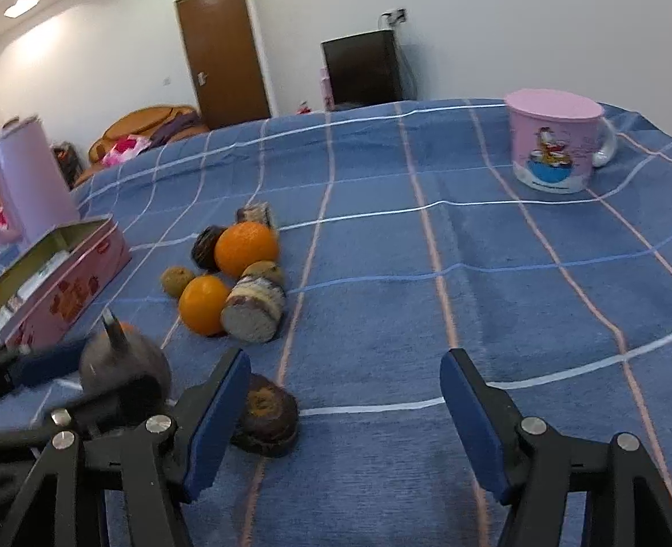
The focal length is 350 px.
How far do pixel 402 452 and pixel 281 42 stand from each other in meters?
3.78

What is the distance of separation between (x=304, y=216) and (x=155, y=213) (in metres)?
0.23

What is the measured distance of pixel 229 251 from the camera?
0.782ft

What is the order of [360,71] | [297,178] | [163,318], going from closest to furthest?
[163,318], [297,178], [360,71]

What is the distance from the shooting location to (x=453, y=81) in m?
1.26

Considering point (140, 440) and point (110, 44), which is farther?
point (110, 44)

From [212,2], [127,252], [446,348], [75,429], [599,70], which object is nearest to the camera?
[75,429]

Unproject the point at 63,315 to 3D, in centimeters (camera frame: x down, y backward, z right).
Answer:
(3.9, -23.8, -23.9)

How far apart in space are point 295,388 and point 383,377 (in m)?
0.04

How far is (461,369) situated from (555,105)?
0.30 metres

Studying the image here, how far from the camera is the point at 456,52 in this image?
1158mm

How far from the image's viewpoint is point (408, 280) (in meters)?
0.22

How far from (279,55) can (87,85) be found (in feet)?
7.81

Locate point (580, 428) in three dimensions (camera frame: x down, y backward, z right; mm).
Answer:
(68, -113, 104)

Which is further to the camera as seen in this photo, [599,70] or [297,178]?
[599,70]

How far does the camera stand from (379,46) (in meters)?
1.38

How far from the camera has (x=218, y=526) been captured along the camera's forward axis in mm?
112

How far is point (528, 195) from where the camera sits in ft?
0.93

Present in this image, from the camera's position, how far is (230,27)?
3.39 meters

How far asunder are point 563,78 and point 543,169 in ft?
2.82

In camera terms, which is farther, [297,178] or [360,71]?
[360,71]

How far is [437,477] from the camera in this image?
116 mm

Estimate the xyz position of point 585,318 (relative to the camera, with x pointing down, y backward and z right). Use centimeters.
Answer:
(2.6, -15.8, 13.8)
